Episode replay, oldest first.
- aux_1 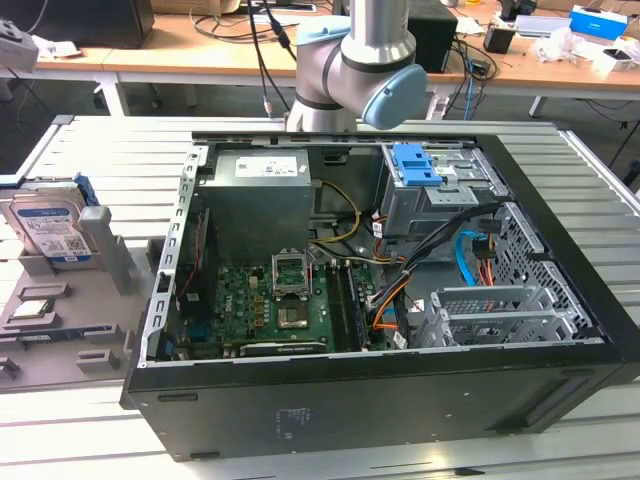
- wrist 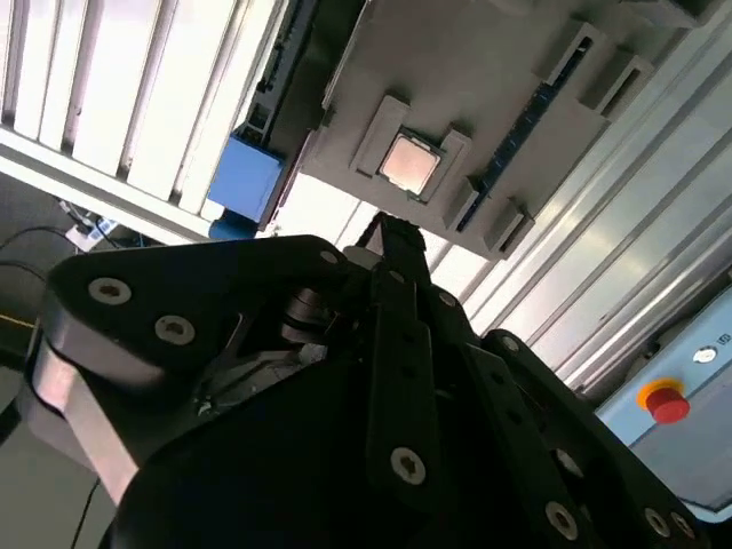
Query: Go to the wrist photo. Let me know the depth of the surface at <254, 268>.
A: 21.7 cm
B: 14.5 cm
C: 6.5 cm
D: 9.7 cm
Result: D: 9.7 cm
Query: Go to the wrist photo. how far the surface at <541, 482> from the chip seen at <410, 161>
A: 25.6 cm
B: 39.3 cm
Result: A: 25.6 cm
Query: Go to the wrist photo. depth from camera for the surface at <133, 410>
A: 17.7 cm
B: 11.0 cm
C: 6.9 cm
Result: C: 6.9 cm
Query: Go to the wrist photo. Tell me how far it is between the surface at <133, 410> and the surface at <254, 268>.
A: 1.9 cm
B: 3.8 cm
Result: B: 3.8 cm
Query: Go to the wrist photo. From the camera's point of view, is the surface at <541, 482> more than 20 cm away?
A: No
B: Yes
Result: A: No
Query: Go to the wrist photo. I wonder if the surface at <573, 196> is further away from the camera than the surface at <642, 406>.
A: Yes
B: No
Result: B: No
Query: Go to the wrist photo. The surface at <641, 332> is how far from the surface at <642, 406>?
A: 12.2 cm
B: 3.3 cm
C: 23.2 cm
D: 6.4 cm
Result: D: 6.4 cm
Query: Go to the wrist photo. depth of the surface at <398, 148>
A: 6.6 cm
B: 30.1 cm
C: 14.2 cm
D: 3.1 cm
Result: B: 30.1 cm
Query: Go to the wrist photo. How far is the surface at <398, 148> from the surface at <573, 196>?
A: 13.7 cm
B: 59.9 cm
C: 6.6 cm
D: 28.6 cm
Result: A: 13.7 cm
